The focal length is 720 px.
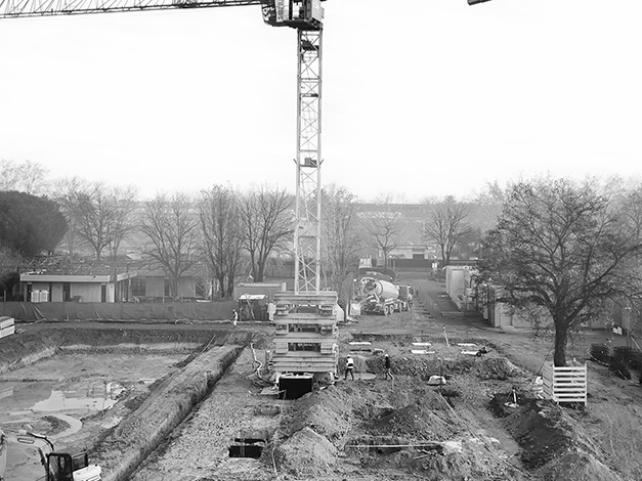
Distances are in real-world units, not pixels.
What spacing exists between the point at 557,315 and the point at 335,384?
29.4 ft

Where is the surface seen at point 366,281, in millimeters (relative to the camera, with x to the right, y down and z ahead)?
(3592, 3274, 56970)

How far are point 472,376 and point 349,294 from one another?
2249 cm

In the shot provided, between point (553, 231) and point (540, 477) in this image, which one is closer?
point (540, 477)

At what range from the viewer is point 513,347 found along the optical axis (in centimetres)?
3758

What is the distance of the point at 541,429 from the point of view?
2029cm

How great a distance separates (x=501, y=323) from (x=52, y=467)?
31320mm

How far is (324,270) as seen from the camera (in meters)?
57.4

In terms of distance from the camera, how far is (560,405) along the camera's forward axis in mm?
23928

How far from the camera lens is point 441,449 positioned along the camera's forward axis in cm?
1892

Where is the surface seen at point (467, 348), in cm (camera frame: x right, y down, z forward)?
(755, 556, 3686)

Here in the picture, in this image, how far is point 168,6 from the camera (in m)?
45.7

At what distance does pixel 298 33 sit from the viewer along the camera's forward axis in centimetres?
3408

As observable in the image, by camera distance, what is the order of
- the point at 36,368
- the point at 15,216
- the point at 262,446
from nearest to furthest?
1. the point at 262,446
2. the point at 36,368
3. the point at 15,216

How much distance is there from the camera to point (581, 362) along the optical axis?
31817 millimetres

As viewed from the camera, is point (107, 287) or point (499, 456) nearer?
point (499, 456)

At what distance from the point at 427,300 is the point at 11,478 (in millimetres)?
41994

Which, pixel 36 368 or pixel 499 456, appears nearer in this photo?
pixel 499 456

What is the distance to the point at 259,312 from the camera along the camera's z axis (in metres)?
47.2

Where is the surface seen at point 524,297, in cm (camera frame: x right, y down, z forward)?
(827, 231, 2887)

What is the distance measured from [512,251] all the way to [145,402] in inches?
615

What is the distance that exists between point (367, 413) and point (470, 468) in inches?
251

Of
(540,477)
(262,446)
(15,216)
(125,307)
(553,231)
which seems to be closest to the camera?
(540,477)
